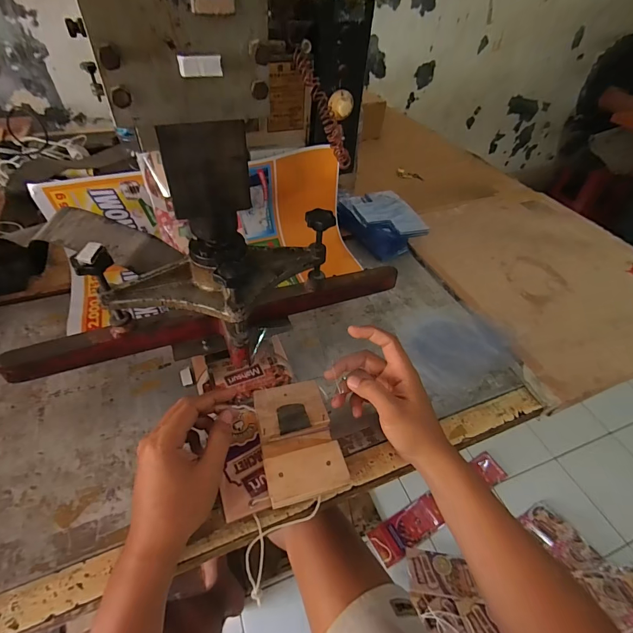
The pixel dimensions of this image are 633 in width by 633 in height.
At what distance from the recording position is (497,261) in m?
0.69

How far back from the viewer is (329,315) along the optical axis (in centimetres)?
57.6

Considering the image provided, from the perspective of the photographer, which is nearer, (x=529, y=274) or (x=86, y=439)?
(x=86, y=439)

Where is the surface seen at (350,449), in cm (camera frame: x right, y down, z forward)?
(3.9, 15.4, 42.1)

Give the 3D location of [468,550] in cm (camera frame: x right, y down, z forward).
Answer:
(15.5, 23.9, 37.1)

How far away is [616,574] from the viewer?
1.07 metres

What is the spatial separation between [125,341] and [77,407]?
0.11 metres

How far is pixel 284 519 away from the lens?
1.225 feet

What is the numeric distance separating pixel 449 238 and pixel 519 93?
6.581 feet

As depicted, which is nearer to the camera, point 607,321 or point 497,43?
point 607,321

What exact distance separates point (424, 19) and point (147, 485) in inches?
82.03

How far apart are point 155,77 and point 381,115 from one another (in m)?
1.00

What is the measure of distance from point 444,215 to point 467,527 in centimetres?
63.9

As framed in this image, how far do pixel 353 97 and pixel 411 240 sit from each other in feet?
0.91

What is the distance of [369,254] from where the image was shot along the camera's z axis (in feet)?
2.29

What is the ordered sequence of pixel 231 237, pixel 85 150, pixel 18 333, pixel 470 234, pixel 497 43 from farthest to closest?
pixel 497 43 > pixel 85 150 > pixel 470 234 > pixel 18 333 > pixel 231 237

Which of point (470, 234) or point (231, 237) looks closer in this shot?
point (231, 237)

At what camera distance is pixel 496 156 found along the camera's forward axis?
233.1cm

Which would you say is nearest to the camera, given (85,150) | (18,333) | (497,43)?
(18,333)

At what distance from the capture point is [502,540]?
351 millimetres

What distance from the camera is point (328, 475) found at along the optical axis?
0.36m

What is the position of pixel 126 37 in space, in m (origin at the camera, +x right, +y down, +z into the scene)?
(-0.119, -0.176, 0.230)

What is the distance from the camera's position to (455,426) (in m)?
0.46
